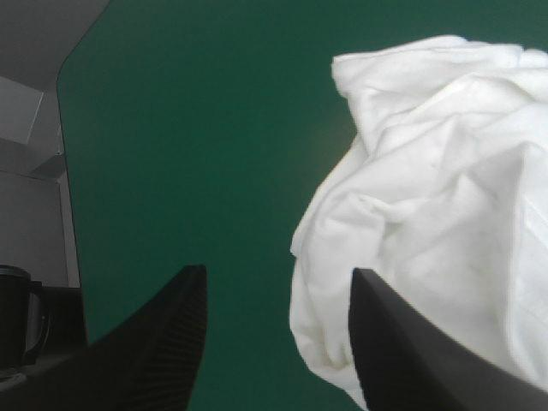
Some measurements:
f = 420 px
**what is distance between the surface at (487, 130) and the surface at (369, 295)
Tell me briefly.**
Straight line: 13.7 centimeters.

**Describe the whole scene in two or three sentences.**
A crumpled white cloth lies on a flat, dark green surface, filling much of the right side of the view. Two dark, blurry gripper fingers reach in from the bottom edge. Beyond the left edge of the surface is a dim area with grey shapes and a black object with a handle.

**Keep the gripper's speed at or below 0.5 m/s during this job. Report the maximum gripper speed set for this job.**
0.5 m/s

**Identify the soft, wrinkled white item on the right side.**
A piece of cloth, possibly a garment

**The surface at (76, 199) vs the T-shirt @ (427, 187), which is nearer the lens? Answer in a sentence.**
The nearer one is the T-shirt @ (427, 187).

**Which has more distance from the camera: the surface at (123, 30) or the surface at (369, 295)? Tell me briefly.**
The surface at (123, 30).

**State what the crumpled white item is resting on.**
It is resting on a flat, dark green surface.

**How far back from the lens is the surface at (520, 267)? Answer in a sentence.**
Its depth is about 18.0 centimeters.

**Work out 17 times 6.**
102

